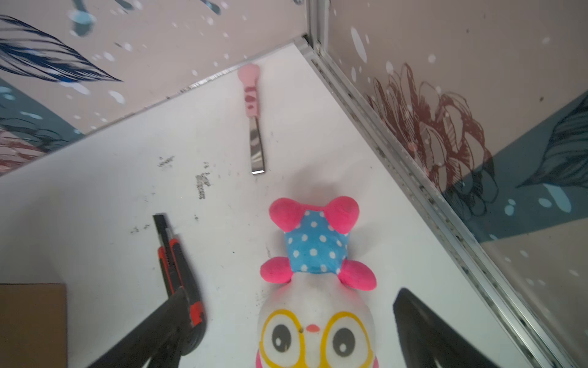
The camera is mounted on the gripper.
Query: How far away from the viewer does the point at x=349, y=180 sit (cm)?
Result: About 33.1 centimeters
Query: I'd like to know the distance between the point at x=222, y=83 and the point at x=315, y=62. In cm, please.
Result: About 21.1 centimeters
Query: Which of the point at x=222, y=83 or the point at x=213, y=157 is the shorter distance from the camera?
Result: The point at x=213, y=157
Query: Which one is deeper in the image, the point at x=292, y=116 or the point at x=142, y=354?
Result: The point at x=292, y=116
